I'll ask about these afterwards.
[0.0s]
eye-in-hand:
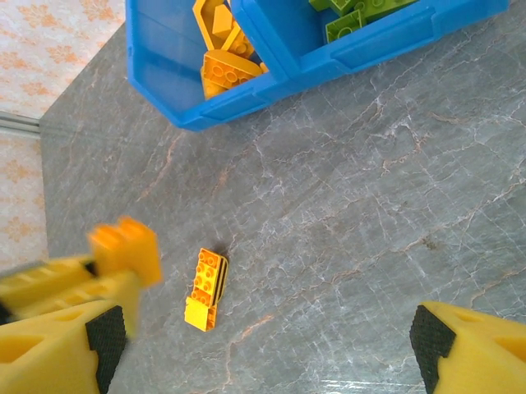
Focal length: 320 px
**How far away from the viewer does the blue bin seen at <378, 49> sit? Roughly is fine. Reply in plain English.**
Close to 25 centimeters.

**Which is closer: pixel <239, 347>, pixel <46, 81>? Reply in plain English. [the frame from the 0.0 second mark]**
That's pixel <239, 347>.

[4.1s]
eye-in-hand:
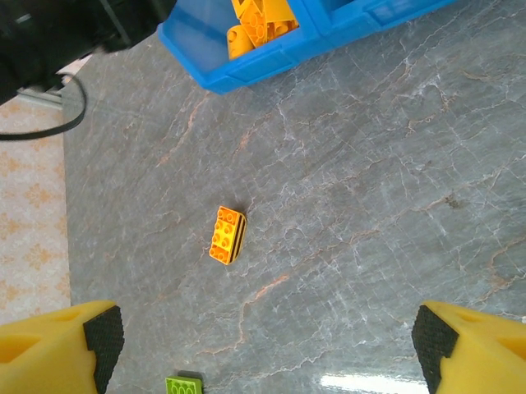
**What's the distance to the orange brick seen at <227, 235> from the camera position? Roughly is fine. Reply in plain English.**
I'd say 38 centimeters.

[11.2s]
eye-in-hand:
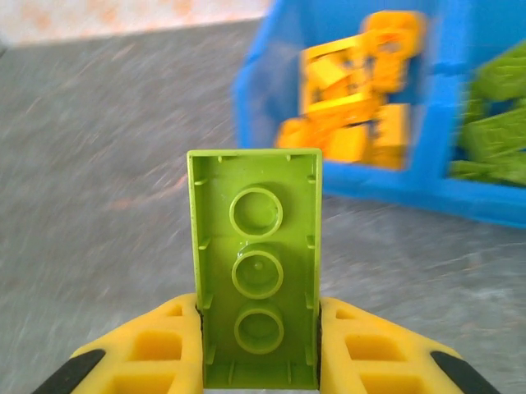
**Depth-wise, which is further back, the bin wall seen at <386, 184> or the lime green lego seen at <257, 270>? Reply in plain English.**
The bin wall is the farther one.

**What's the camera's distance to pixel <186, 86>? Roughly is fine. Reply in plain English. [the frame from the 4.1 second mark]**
Around 47 centimeters.

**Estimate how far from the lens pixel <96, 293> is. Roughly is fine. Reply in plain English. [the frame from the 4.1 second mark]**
Looks like 61 centimeters.

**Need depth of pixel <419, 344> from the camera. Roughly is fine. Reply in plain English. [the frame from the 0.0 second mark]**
9 centimeters from the camera.

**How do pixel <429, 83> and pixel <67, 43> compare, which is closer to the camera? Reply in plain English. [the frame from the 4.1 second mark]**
Pixel <67, 43> is in front.

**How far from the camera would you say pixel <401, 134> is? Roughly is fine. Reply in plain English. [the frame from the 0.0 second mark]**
27 centimeters.

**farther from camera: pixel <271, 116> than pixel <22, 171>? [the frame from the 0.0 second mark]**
No

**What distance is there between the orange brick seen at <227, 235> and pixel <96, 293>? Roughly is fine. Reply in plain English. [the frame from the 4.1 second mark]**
It comes to 39 centimeters.

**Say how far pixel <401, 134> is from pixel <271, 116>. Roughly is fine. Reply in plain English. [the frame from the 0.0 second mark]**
Somewhere around 14 centimeters.

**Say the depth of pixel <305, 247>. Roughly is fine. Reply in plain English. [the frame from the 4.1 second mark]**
Maybe 33 centimeters.

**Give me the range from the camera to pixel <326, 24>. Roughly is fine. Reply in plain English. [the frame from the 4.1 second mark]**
Looks like 27 centimeters.

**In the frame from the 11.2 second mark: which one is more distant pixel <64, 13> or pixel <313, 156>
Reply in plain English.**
I think pixel <64, 13>.

